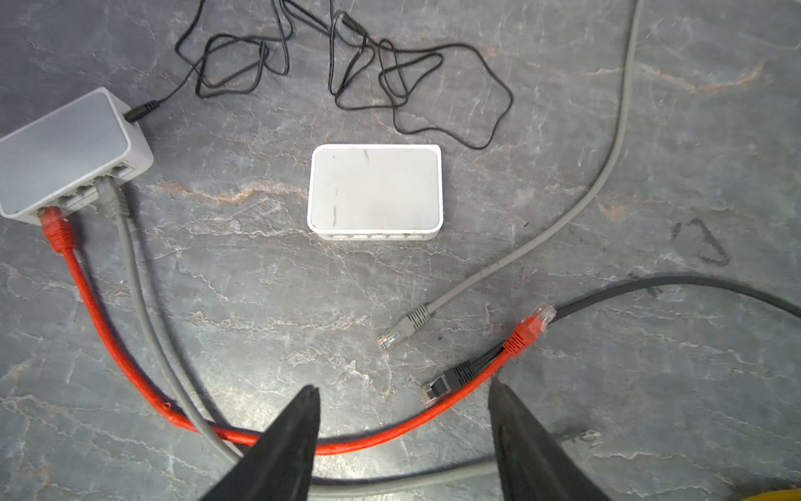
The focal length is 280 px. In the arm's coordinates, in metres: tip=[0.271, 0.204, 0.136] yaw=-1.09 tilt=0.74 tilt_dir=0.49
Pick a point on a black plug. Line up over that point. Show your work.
Black plug: pixel (442, 384)
Going straight down, the gripper lands at: (402, 358)
Offset right in the picture ~ 0.029 m
Offset up in the picture ~ -0.016 m
Picture right, in the arm's axes = (cos(yaw), sin(yaw)) = (cos(-1.09), sin(-1.09)) = (0.462, -0.887)
Picture up, in the arm's axes = (-sin(yaw), cos(yaw)) = (0.887, 0.462)
Move = offset right * picture right + offset up * picture up = 0.029 * (0.462, -0.887) + (-0.016) * (0.887, 0.462) = (-0.001, -0.033) m
Target = tip + move = (0.271, 0.204) + (-0.001, -0.033) = (0.270, 0.171) m
Distance to move = sqrt((-0.001)**2 + (-0.033)**2) = 0.033 m
Lined up to begin with (within 0.02 m)? 0.033 >= 0.02, so no
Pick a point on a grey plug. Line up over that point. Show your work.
Grey plug: pixel (396, 334)
Going straight down, the gripper lands at: (402, 358)
Offset right in the picture ~ -0.005 m
Offset up in the picture ~ 0.017 m
Picture right, in the arm's axes = (cos(yaw), sin(yaw)) = (cos(-1.09), sin(-1.09)) = (0.462, -0.887)
Picture up, in the arm's axes = (-sin(yaw), cos(yaw)) = (0.887, 0.462)
Move = offset right * picture right + offset up * picture up = -0.005 * (0.462, -0.887) + 0.017 * (0.887, 0.462) = (0.013, 0.012) m
Target = tip + move = (0.271, 0.204) + (0.013, 0.012) = (0.284, 0.216) m
Distance to move = sqrt(0.013**2 + 0.012**2) = 0.018 m
Lined up to begin with (within 0.02 m)? 0.018 < 0.02, so yes
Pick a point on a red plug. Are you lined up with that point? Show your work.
Red plug: pixel (531, 327)
Going straight down, the gripper lands at: (402, 358)
Offset right in the picture ~ 0.094 m
Offset up in the picture ~ 0.021 m
Picture right, in the arm's axes = (cos(yaw), sin(yaw)) = (cos(-1.09), sin(-1.09)) = (0.462, -0.887)
Picture up, in the arm's axes = (-sin(yaw), cos(yaw)) = (0.887, 0.462)
Move = offset right * picture right + offset up * picture up = 0.094 * (0.462, -0.887) + 0.021 * (0.887, 0.462) = (0.062, -0.074) m
Target = tip + move = (0.271, 0.204) + (0.062, -0.074) = (0.333, 0.130) m
Distance to move = sqrt(0.062**2 + (-0.074)**2) = 0.097 m
Lined up (within 0.02 m)? 0.097 >= 0.02, so no
